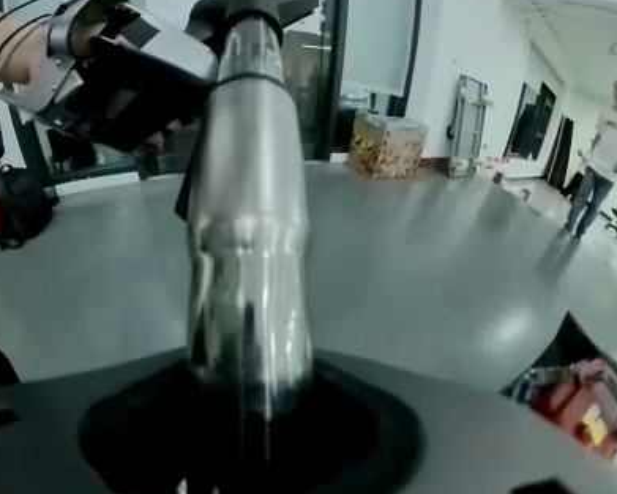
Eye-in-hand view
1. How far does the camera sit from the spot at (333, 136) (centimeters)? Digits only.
228.8
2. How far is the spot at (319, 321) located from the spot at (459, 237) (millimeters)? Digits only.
1229
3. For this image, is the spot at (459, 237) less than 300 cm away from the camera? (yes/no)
Yes.
